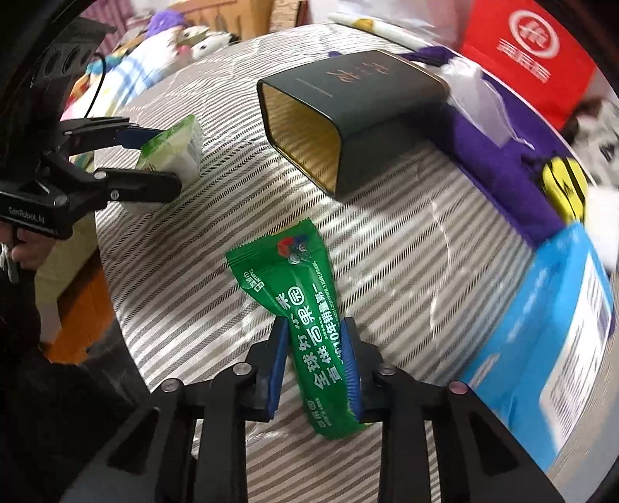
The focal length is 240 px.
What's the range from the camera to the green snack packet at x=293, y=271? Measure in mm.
Approx. 132 millimetres

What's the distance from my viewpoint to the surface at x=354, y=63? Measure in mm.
Approx. 121 millimetres

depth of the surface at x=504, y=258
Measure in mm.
Approx. 141 millimetres

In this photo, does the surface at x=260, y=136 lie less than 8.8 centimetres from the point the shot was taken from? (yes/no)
No

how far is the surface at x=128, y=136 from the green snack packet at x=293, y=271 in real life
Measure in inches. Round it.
Approx. 7 inches

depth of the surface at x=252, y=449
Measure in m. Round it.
Approx. 0.11 metres

